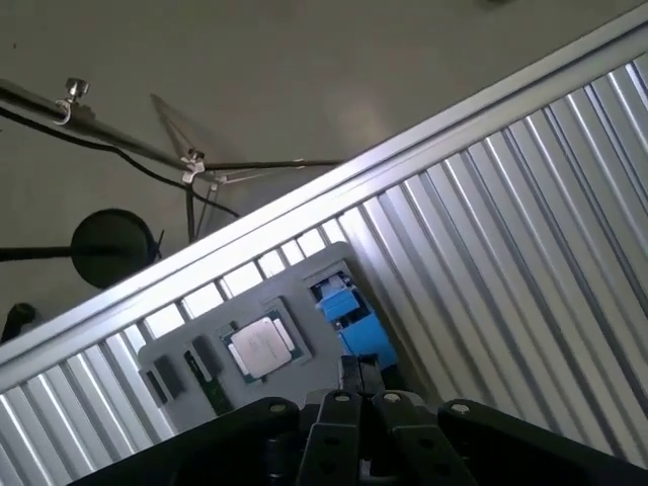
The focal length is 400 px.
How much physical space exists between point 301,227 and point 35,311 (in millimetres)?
1156

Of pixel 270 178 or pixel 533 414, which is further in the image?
pixel 270 178

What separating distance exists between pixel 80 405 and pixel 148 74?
3.738 feet

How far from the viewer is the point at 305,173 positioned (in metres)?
1.178

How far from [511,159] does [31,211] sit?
52.38 inches

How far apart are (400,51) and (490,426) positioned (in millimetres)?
1277

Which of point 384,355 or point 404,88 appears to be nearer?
point 384,355

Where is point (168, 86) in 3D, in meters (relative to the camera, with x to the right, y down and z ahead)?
(-0.470, -0.492, 1.209)

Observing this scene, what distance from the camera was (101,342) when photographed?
0.355 m

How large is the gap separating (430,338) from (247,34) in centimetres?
117.9

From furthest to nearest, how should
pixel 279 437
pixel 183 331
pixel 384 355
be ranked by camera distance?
1. pixel 183 331
2. pixel 384 355
3. pixel 279 437

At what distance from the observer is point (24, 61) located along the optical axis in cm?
121.8

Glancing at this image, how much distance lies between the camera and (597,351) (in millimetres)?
350

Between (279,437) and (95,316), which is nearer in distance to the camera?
(279,437)

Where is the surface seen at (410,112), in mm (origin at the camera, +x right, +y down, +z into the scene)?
(256, -399, 1178)

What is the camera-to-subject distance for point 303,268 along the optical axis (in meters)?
0.351

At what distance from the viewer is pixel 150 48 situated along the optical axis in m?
1.222

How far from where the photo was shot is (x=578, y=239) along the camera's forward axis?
354 mm

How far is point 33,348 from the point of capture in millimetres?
356

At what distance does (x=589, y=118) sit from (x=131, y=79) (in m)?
1.255

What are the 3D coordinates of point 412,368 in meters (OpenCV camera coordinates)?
(0.078, 0.105, 0.352)

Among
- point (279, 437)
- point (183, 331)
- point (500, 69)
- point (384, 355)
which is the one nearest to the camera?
point (279, 437)

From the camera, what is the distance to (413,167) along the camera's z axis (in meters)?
0.359
